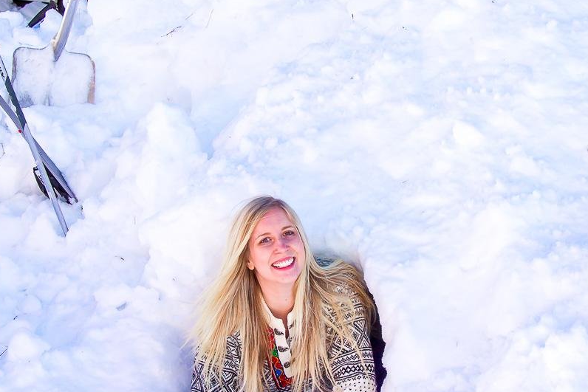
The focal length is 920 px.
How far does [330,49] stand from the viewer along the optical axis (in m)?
3.71

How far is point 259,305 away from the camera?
309 centimetres

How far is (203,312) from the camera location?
10.1 ft

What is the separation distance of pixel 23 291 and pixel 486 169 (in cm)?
173

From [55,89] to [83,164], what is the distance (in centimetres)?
57

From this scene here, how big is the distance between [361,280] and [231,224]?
0.50 metres

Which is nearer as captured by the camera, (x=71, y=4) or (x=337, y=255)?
(x=337, y=255)

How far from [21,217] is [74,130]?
0.51m

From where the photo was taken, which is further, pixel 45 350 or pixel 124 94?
pixel 124 94

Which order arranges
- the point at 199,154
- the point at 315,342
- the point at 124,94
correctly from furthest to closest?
the point at 124,94 > the point at 199,154 > the point at 315,342

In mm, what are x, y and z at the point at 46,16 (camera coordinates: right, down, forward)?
(-1368, -994, 5103)

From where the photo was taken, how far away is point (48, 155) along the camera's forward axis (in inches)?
152

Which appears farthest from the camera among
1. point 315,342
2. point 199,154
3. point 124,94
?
point 124,94

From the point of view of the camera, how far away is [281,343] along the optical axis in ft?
10.2

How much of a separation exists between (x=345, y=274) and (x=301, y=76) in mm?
922

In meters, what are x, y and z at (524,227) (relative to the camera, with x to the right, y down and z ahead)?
(0.70, 0.09, 2.78)

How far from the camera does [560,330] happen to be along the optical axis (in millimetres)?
2449

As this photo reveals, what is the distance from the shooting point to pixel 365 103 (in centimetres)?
345

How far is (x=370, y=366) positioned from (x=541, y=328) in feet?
2.39

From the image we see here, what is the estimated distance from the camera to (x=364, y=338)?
3082mm

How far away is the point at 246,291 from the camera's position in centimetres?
307

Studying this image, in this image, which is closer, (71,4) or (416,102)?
(416,102)

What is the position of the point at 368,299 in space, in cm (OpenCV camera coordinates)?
(26, 36, 321)
